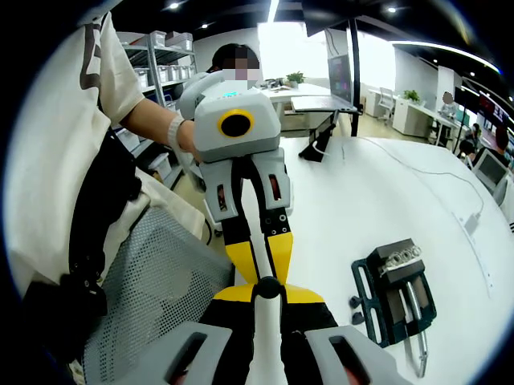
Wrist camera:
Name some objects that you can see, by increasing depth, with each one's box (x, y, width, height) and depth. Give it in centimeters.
1. computer monitor: [328, 55, 25, 49], 55.7 cm
2. laptop: [292, 55, 65, 57], 67.9 cm
3. white storage bin: [116, 128, 24, 24], 107.3 cm
4. white storage bin: [149, 152, 23, 28], 166.3 cm
5. white storage bin: [169, 65, 12, 16], 171.0 cm
6. white storage bin: [179, 66, 11, 13], 200.2 cm
7. white office chair: [378, 87, 17, 37], 272.7 cm
8. green potted plant: [287, 71, 17, 17], 273.8 cm

